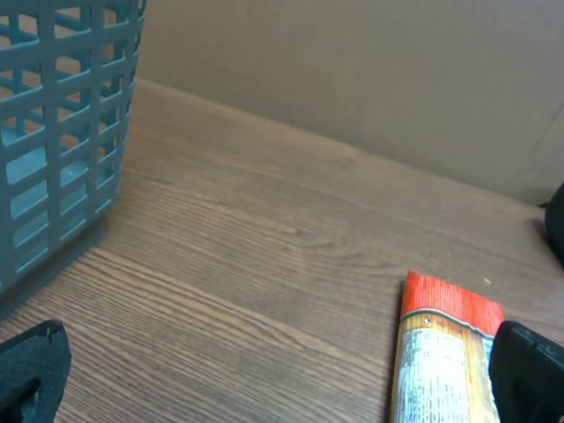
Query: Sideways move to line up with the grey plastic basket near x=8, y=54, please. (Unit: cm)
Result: Left: 11.3 centimeters.
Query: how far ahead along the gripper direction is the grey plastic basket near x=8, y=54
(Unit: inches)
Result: 4.3 inches.
